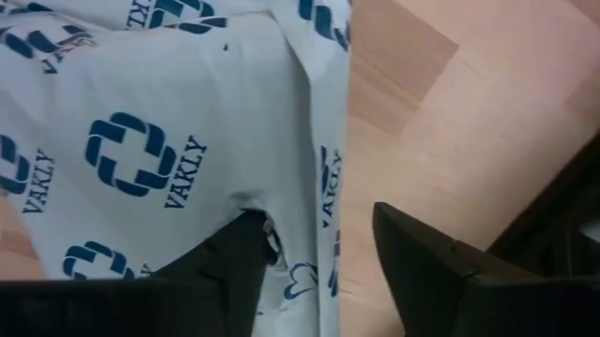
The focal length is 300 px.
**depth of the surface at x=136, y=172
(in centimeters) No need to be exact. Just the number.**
10

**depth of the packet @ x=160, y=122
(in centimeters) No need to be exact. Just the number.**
9

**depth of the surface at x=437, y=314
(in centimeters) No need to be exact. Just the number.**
7

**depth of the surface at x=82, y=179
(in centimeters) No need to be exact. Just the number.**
10

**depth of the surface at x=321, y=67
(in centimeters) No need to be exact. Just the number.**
10

